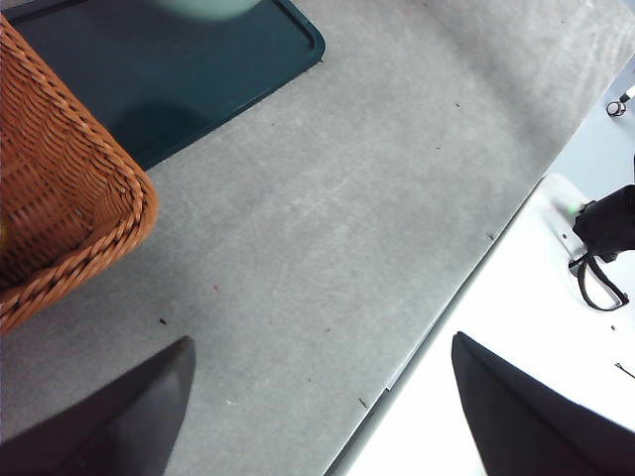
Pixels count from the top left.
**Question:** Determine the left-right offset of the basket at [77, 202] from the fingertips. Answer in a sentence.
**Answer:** The left/right displacement of the basket relative to the tool tip is 167 millimetres to the left.

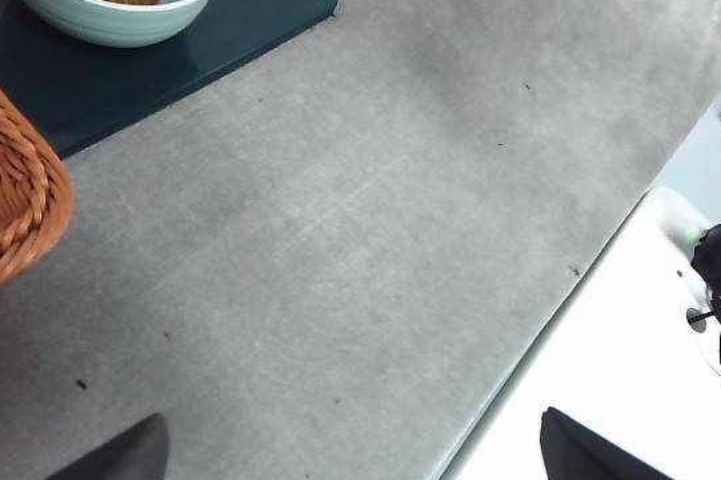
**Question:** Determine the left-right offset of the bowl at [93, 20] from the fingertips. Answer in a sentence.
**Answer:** The left/right displacement of the bowl relative to the tool tip is 131 millimetres to the left.

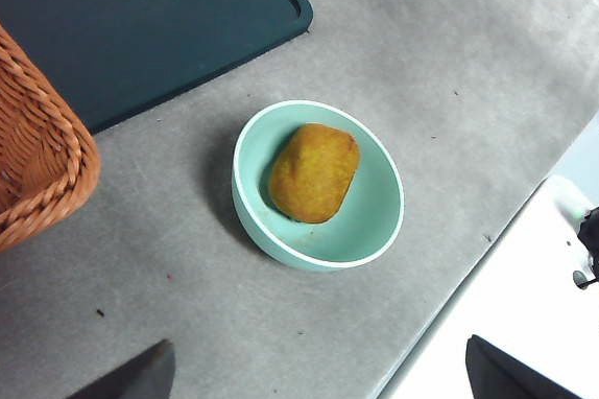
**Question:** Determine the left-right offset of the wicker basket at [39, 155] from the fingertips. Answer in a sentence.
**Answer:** The left/right displacement of the wicker basket relative to the tool tip is 148 millimetres to the left.

